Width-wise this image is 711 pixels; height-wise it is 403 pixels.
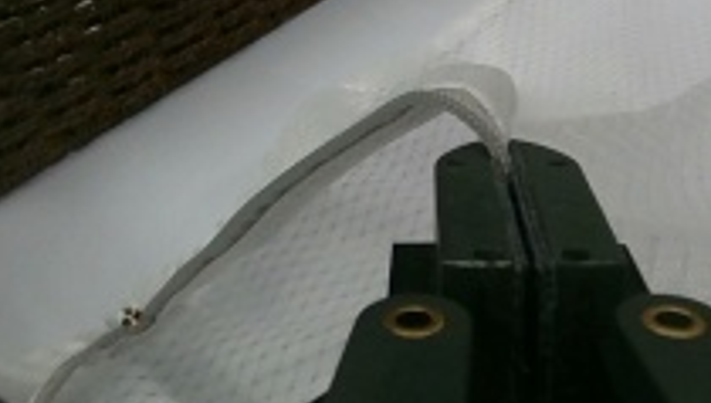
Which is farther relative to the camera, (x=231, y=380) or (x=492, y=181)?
(x=231, y=380)

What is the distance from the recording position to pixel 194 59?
32.8cm

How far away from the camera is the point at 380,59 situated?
1.074ft

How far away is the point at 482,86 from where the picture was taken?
0.988 ft

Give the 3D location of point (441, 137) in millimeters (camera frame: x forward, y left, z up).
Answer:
(282, -34, 25)

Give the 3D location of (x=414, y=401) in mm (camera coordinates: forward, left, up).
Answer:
(61, -5, -16)

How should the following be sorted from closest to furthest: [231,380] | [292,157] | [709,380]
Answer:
[709,380] < [231,380] < [292,157]

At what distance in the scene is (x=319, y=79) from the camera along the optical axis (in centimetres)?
32.4

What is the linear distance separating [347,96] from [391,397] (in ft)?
0.843

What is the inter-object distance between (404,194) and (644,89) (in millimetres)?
110

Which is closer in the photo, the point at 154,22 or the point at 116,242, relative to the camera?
the point at 116,242

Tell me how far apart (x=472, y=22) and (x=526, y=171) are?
0.823 ft

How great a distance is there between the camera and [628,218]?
24.0cm

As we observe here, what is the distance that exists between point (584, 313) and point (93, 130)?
27.0cm

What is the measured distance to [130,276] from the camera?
259mm

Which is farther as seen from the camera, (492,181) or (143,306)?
(143,306)

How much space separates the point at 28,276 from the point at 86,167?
0.055 meters

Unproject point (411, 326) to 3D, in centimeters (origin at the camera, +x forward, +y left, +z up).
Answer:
(7.4, -0.6, -1.2)

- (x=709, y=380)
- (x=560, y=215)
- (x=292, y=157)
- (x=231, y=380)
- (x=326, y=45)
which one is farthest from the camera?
(x=326, y=45)

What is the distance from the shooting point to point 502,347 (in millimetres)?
81

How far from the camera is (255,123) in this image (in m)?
0.309

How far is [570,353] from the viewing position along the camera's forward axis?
0.255 ft

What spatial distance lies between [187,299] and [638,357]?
20.0 centimetres
